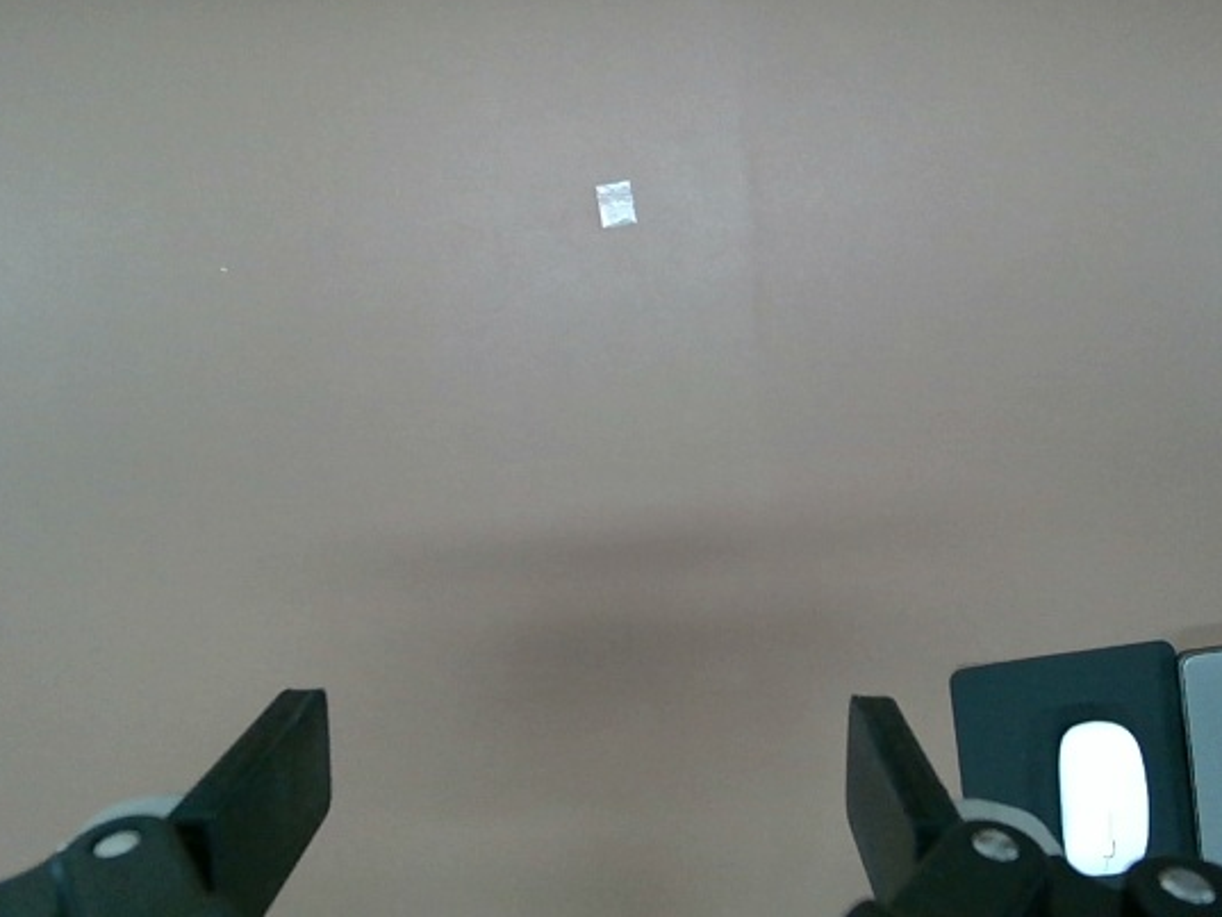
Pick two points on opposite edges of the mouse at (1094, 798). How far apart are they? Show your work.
Actual size ~ 6.0 cm
Endpoints: (1061, 798), (1148, 798)
Size in pixels = 1148 - 1061 = 87 px
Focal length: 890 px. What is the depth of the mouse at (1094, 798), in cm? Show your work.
Distance from the camera = focal length * actual size / size in pixels = 890 * 6.0 / 87 = 61.4 cm
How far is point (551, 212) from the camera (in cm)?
61.2
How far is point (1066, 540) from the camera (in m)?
0.621
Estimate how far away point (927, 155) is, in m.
0.607
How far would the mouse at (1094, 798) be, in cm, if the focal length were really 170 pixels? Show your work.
Distance from the camera = focal length * actual size / size in pixels = 170 * 6.0 / 87 = 11.7 cm
